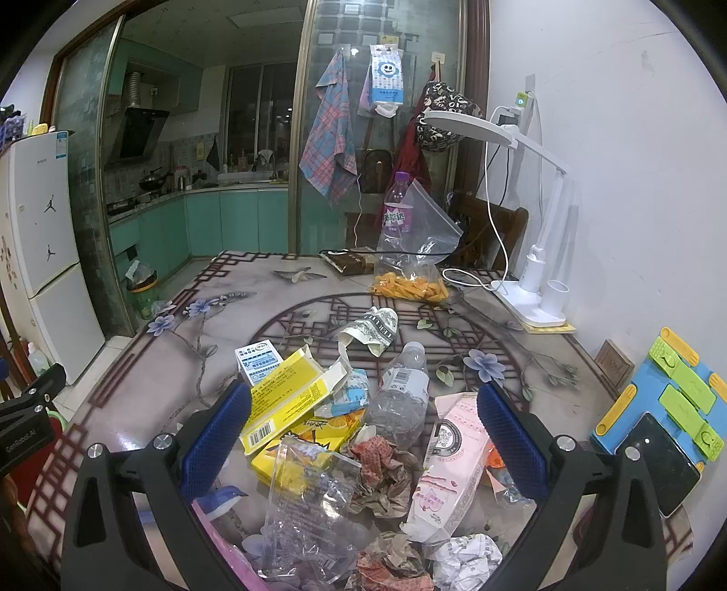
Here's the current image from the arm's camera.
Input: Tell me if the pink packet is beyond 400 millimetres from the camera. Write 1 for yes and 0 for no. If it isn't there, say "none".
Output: 0
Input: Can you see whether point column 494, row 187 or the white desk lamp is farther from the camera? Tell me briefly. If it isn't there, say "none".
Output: Probably point column 494, row 187.
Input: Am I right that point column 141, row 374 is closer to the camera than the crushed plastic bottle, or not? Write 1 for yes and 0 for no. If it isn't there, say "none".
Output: 0
